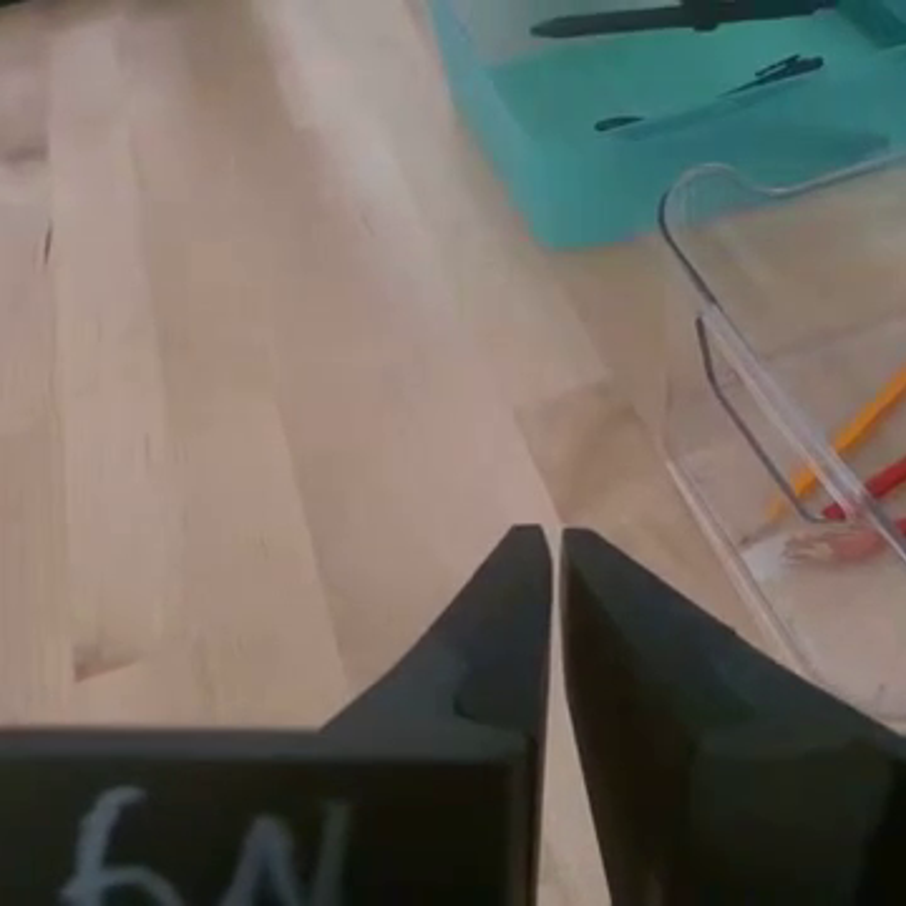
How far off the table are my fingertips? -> 167 mm
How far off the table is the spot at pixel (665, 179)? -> 27 mm
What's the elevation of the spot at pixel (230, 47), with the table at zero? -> 0 mm
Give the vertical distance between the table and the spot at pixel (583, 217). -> 18 mm
